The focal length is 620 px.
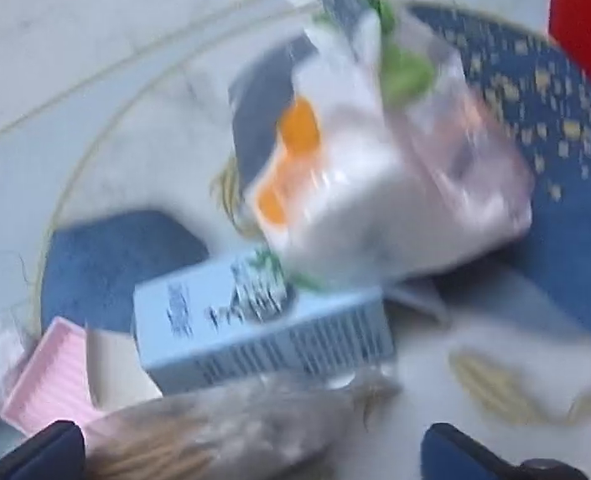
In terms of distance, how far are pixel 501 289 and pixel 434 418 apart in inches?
1.87

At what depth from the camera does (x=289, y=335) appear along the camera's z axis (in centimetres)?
16.6

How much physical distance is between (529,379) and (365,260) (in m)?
0.07

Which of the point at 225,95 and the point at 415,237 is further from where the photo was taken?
the point at 225,95

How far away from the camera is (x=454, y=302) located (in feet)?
0.63

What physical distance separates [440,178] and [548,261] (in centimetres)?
6.3

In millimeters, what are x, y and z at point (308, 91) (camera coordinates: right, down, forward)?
(4, -38, 158)

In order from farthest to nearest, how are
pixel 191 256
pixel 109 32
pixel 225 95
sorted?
1. pixel 109 32
2. pixel 225 95
3. pixel 191 256

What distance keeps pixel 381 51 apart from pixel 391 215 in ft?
0.14

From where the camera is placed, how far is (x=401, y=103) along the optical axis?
0.16 metres

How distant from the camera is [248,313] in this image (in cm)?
16.7

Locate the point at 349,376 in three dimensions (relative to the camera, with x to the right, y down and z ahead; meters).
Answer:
(0.016, 0.041, 0.185)

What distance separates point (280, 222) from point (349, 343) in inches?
1.60

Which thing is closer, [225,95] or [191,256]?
[191,256]

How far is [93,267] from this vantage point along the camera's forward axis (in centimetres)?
23.0

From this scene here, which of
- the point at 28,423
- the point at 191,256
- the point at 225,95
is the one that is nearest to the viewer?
the point at 28,423

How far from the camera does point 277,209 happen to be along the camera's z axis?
0.16 meters

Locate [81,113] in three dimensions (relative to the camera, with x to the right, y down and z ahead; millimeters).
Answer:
(-100, -61, 279)

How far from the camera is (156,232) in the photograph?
23.2cm

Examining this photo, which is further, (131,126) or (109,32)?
(109,32)

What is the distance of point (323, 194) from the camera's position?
0.503ft

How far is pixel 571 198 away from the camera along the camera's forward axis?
204 millimetres

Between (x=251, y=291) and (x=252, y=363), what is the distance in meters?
0.02
